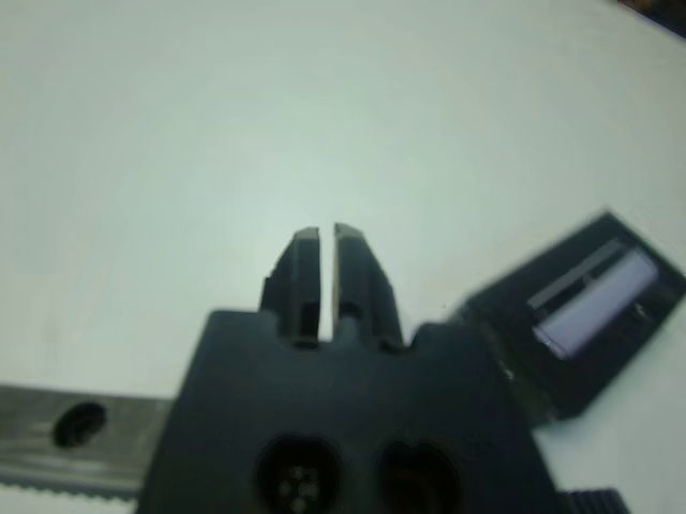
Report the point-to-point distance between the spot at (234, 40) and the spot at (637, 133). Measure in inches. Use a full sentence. The distance separating the spot at (234, 40) and the spot at (637, 133) is roughly 15.3 inches.
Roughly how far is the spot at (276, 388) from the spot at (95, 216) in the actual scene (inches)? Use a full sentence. The distance separating the spot at (276, 388) and the spot at (95, 216) is roughly 6.7 inches.
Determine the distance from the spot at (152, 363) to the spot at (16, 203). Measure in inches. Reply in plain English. Straight-line distance, the spot at (152, 363) to the spot at (16, 203): 4.9 inches.
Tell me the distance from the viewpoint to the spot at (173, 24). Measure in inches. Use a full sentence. The spot at (173, 24) appears at a camera distance of 12.1 inches.
